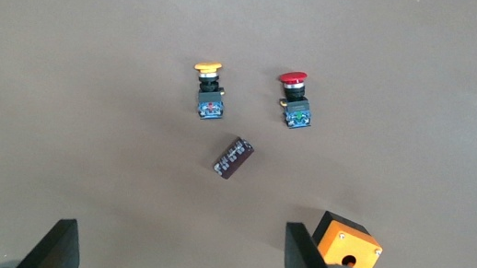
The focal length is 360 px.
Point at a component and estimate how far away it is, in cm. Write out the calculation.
Pixel: (239, 150)
Endpoints: (217, 172), (248, 142)
Span in the image = sqrt((248 - 217)^2 + (172 - 142)^2) = 43 px
Actual span: about 6.5 cm
Depth = focal length * actual span / span in the image = 360 * 6.5 / 43 = 54.4 cm
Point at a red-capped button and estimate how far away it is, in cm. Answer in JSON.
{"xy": [293, 77], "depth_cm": 50.9}
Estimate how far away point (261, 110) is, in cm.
54.5
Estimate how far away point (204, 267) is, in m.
0.588
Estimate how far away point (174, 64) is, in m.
0.534
